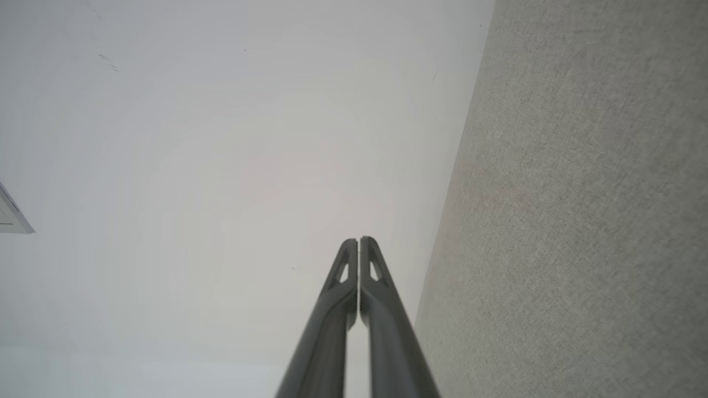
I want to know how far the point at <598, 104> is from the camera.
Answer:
15.7 cm
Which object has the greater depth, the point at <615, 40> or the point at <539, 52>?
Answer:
The point at <539, 52>
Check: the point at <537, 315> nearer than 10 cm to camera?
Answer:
Nope
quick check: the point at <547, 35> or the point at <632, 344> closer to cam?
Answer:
The point at <632, 344>
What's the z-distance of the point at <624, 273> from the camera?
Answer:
13.8 cm
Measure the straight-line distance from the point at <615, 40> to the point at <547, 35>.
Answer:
6.9 cm
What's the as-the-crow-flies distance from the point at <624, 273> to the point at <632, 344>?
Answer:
3.6 cm
